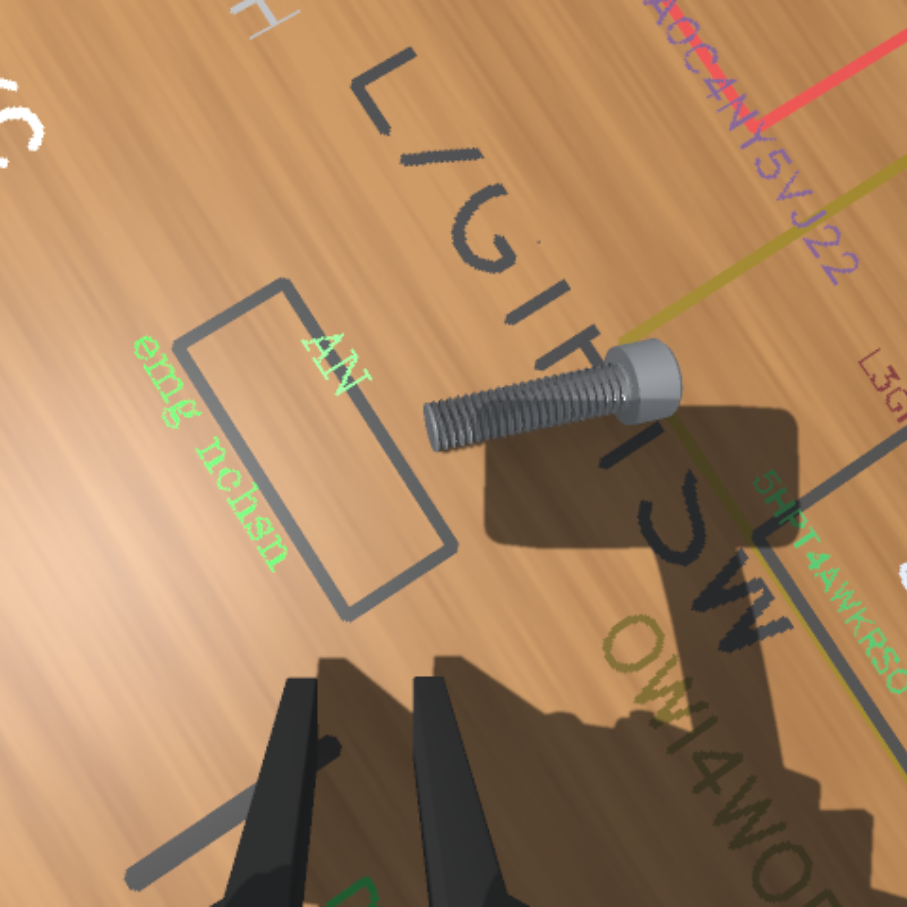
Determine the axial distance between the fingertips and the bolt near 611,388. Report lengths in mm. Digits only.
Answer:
19
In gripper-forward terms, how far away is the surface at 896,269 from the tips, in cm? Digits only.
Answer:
4.2
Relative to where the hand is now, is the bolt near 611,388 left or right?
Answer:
right
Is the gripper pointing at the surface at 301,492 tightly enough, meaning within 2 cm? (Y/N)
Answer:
N.
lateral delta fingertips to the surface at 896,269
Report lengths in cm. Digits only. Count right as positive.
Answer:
11.3
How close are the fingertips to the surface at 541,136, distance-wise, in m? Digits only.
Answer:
0.120
